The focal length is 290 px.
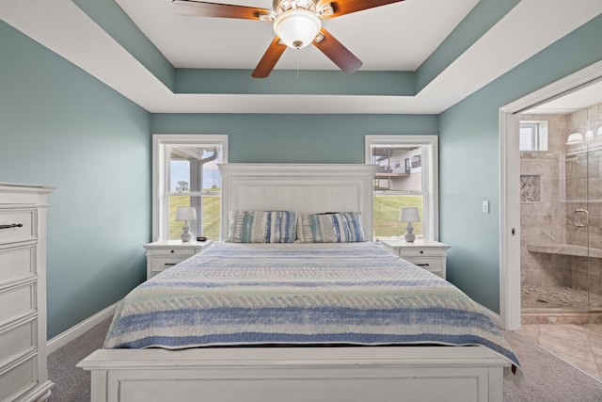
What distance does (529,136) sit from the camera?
12.9ft

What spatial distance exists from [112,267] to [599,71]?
4307mm

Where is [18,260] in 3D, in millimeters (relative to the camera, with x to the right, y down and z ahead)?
(-1526, 320, 1551)

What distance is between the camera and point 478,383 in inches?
52.5

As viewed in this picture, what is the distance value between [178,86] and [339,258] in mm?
2539

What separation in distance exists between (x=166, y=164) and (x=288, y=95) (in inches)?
76.0

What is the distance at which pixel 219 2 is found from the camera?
6.82ft

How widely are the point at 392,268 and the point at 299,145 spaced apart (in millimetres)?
2311

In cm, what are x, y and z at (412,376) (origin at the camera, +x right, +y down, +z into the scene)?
(51, 80, 132)

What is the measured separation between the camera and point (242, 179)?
3.63m

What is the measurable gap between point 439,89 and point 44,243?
3549 mm

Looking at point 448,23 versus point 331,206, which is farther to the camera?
point 331,206

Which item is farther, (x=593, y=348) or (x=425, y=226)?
(x=425, y=226)

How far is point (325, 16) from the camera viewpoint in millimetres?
1676

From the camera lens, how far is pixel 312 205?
143 inches

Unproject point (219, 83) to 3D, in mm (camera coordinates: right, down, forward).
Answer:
(-897, -1296, 3166)

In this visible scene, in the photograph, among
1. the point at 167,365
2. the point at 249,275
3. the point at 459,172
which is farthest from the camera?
the point at 459,172

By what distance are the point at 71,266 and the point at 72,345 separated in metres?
0.63

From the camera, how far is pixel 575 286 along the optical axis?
142 inches

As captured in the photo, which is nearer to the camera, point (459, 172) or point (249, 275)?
point (249, 275)

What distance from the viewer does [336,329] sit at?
140cm

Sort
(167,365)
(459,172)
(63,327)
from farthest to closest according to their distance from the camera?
(459,172)
(63,327)
(167,365)

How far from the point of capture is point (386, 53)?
290 cm
